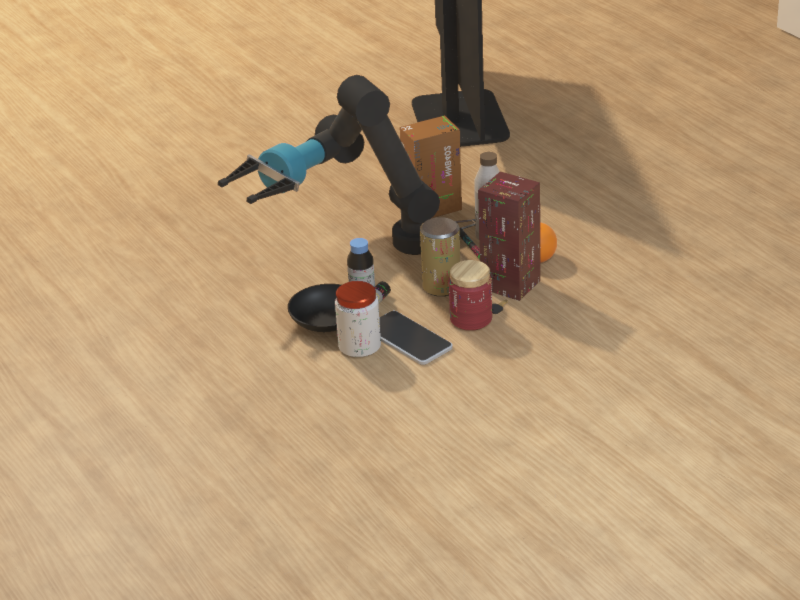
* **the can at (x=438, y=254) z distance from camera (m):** 2.91
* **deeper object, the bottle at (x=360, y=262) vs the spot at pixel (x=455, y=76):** spot at pixel (x=455, y=76)
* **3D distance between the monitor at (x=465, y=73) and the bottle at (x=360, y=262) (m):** 0.57
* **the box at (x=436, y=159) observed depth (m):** 3.11
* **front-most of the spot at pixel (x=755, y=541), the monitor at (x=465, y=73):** spot at pixel (x=755, y=541)
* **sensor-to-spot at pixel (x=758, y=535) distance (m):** 2.42
